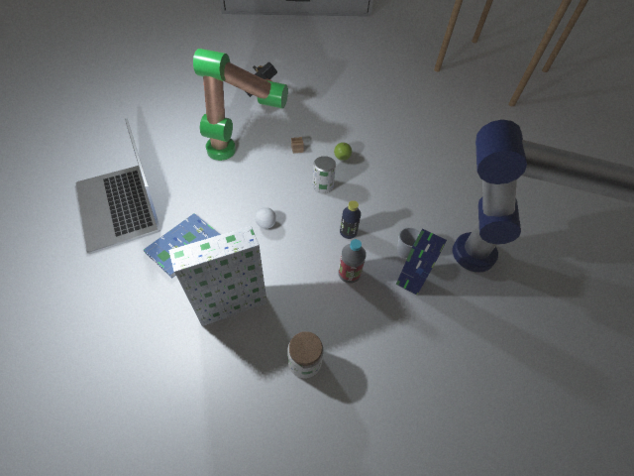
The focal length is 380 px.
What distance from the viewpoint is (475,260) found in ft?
3.757

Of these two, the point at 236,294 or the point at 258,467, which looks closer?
the point at 258,467

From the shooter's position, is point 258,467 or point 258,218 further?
point 258,218

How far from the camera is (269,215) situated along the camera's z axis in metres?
1.177

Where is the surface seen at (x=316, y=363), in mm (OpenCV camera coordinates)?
(-1, 293, 891)

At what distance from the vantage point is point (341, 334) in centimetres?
102.7

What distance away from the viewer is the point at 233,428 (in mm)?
883

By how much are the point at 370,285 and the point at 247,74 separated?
778 mm

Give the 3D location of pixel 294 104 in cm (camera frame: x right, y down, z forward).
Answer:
(-9.4, -56.1, 160.7)

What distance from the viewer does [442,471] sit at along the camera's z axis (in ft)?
2.796

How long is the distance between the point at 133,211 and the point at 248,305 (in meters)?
0.517

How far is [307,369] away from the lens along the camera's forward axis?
0.893 meters

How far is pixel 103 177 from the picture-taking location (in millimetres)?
1305

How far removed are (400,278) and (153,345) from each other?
0.690 meters

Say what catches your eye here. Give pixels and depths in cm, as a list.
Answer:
- box (221, 275): 86.9 cm
- bottle (350, 220): 113.9 cm

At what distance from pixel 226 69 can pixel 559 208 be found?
121.2 cm

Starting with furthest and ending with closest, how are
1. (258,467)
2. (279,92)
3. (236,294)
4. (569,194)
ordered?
(569,194)
(279,92)
(236,294)
(258,467)

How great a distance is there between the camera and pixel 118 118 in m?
1.505
